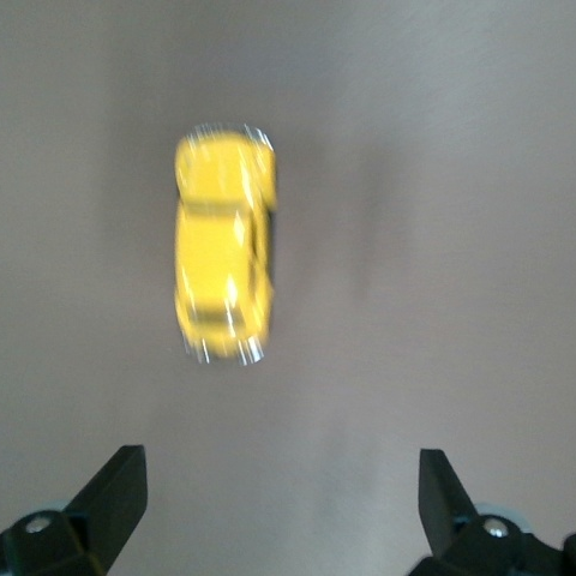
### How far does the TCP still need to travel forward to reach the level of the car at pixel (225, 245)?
0.040 metres.

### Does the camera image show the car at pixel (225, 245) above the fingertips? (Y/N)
Y.

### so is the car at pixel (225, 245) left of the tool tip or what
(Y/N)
Y.

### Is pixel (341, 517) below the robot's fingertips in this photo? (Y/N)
Y.

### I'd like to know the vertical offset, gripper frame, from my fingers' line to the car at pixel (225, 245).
0.074 metres up.

